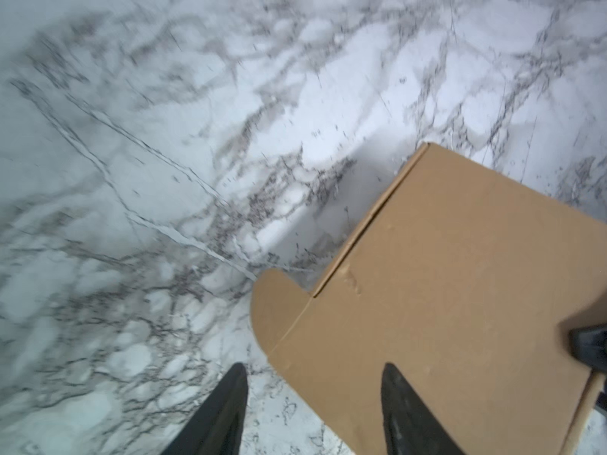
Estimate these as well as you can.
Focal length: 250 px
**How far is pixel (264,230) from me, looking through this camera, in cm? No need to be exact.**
24

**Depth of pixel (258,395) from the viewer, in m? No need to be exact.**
0.21

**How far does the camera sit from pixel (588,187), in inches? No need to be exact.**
12

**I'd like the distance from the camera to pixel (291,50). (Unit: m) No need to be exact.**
0.28

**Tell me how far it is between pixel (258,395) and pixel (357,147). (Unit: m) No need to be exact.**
0.24

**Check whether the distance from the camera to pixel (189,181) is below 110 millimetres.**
no

